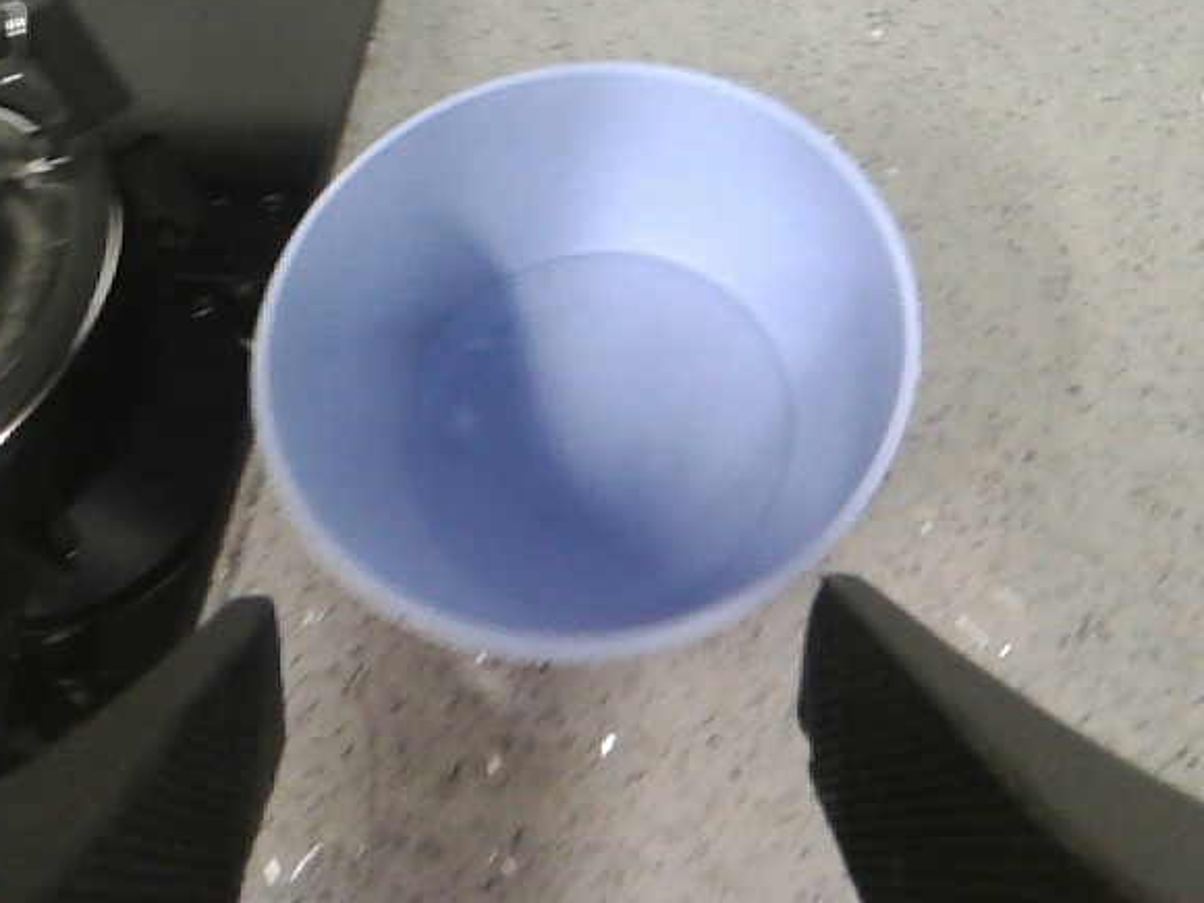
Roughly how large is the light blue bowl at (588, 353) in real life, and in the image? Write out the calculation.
True span ~ 14.3 cm
Opposite edges: (254, 362), (918, 362)
Apparent span = 918 - 254 = 664 px
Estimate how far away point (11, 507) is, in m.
0.300
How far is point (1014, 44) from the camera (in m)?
0.336
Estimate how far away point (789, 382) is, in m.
0.272
